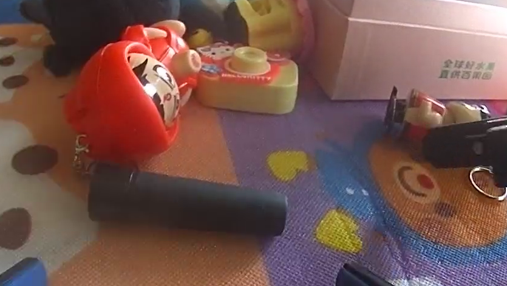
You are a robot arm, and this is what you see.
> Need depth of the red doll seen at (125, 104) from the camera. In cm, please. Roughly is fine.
17 centimeters.
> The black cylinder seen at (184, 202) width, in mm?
19 millimeters.
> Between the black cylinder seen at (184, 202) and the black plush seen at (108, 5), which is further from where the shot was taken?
The black plush.
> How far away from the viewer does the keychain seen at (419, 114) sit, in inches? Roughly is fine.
8 inches.
